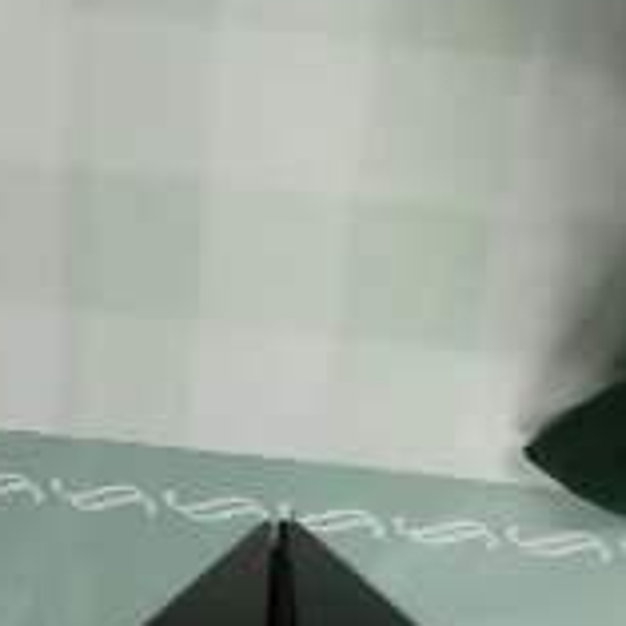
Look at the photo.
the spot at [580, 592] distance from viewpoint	312 mm
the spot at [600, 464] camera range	285 mm
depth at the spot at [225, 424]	290 mm
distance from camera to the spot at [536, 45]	260 mm
